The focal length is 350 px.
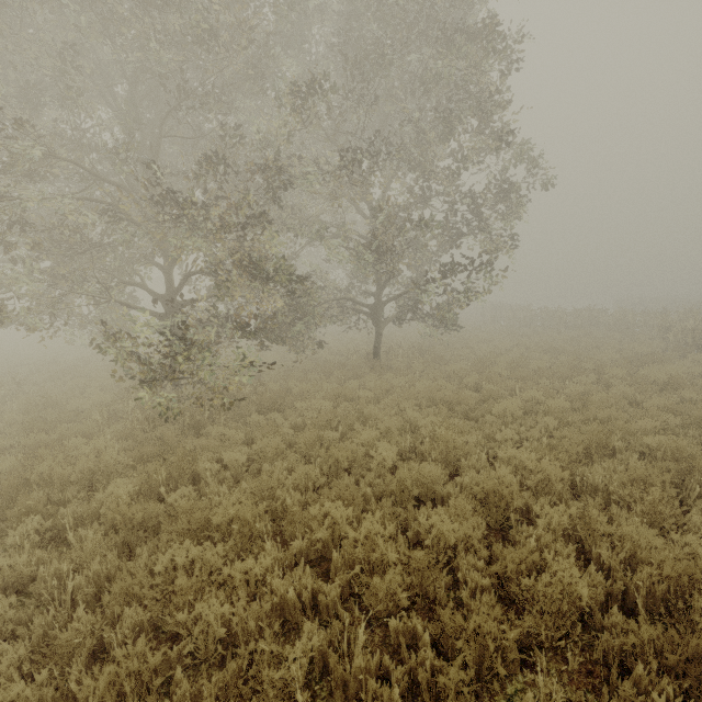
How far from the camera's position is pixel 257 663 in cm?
292

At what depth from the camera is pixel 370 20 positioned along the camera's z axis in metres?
9.48

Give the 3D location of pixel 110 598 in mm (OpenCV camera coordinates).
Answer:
(-2353, 2417, 3430)

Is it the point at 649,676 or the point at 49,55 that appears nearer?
the point at 649,676

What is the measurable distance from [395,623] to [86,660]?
9.08ft

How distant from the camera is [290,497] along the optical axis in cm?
520

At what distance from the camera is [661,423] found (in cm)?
704

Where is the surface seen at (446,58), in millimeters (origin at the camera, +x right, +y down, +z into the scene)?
(2363, -7196, 8641)

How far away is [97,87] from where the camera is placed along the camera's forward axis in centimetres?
889

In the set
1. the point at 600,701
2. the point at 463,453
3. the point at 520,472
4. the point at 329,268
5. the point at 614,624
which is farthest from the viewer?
the point at 329,268

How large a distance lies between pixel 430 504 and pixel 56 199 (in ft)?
32.0

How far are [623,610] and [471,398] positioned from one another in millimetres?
6071

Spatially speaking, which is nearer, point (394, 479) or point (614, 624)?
point (614, 624)

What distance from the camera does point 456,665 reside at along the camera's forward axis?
283 cm

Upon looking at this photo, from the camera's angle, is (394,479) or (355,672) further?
(394,479)

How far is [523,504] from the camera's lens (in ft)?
16.7

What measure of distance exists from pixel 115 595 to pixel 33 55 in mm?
10523

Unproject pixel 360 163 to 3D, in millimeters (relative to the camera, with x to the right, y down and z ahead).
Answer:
(214, -4296, 8062)

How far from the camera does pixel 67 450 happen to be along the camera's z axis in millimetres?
7188

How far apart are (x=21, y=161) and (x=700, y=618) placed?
1270cm

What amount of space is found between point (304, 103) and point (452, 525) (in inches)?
348

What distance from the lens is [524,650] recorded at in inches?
128

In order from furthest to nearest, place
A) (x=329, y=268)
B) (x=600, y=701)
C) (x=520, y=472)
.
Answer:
(x=329, y=268) → (x=520, y=472) → (x=600, y=701)
